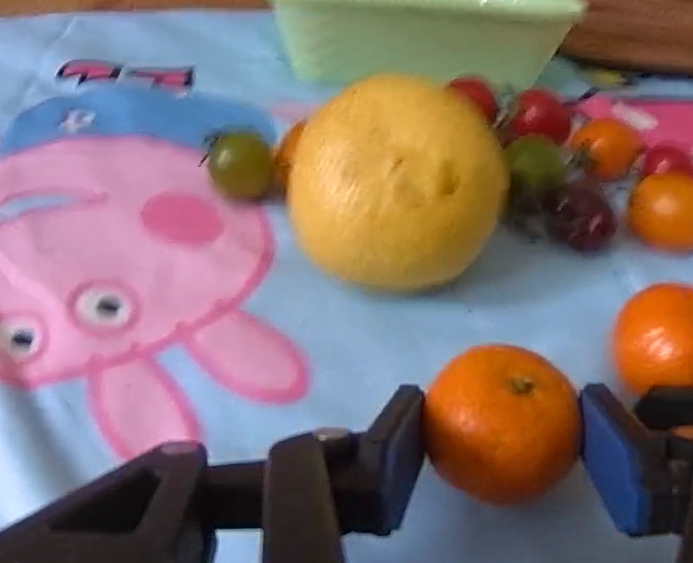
(1) Estimate the camera's range to the point at (83, 211). Measure in mm.
Solution: approximately 249 mm
(2) From where the camera stands, is the point at (690, 553) or the point at (18, 366) closer?
Solution: the point at (690, 553)
(3) How do the point at (16, 354) and the point at (536, 301) compare, which is closer to the camera?
Solution: the point at (16, 354)
(4) By how much does the camera's distance to the point at (323, 298) exceed its distance to the point at (5, 387), in mm?
Solution: approximately 42 mm
(5) what's the real distance the point at (536, 301) to the point at (323, 298)
Measure in mm.
Solution: approximately 71 mm
(6) Checking: how far is the point at (16, 354) from the point at (83, 211), in mm?
Solution: approximately 75 mm
